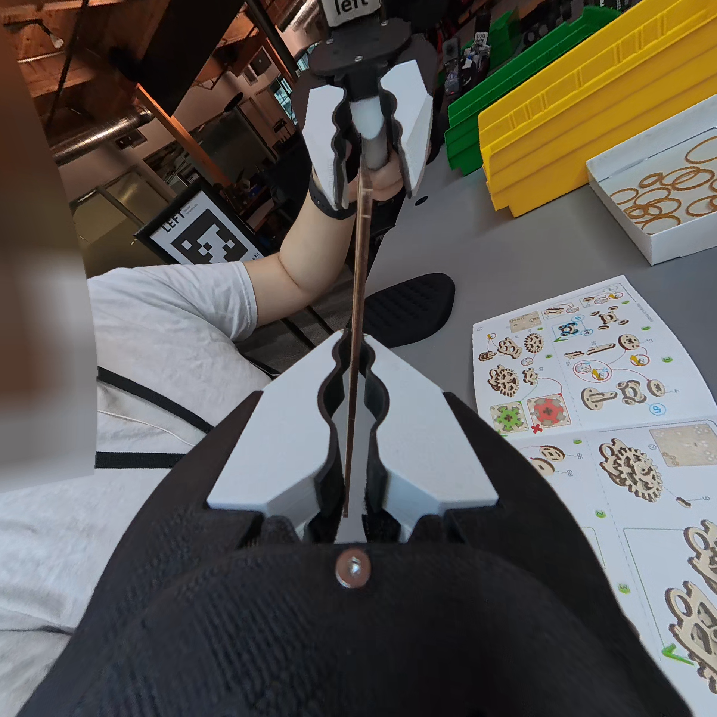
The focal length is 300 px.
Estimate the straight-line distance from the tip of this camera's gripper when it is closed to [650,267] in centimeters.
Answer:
30.0

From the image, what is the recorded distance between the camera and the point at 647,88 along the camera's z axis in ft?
1.03

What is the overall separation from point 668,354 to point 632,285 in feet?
0.32

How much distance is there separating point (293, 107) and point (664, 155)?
42.2cm

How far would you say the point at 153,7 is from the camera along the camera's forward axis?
3860mm

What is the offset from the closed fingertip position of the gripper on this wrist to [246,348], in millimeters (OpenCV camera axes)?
(-1107, -88, 2818)

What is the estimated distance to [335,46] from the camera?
0.21 meters

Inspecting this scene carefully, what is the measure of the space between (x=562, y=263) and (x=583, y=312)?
3.59 inches

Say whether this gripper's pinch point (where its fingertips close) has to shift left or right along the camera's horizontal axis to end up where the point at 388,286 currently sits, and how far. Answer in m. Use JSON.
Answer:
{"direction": "right", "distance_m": 0.057}

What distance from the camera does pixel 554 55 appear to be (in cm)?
63.0

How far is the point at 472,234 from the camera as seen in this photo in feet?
1.58

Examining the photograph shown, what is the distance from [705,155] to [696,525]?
37.5 cm

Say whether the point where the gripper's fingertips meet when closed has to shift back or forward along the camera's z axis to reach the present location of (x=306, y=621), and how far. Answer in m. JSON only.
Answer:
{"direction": "back", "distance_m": 0.109}

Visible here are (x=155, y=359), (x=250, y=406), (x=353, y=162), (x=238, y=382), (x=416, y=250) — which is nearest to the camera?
(x=250, y=406)

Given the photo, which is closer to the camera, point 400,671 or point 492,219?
point 400,671

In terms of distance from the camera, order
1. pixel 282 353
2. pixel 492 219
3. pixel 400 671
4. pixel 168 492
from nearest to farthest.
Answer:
1. pixel 400 671
2. pixel 168 492
3. pixel 492 219
4. pixel 282 353

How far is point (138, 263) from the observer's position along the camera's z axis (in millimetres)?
4672

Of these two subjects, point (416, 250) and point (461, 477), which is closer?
point (461, 477)

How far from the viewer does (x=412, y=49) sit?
0.20 m

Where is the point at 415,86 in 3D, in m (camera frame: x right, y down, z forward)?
(0.034, -0.163, 0.180)

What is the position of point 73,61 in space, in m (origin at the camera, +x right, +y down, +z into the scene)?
(-3.743, -3.890, 3.944)

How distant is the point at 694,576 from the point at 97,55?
7.05m

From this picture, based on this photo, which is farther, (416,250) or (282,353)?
(282,353)

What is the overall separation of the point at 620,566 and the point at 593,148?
0.43 meters

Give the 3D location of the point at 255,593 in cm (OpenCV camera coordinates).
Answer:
(-1.6, 3.7, 4.7)

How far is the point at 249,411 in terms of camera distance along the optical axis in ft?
0.29

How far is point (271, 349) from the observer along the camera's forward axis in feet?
8.43
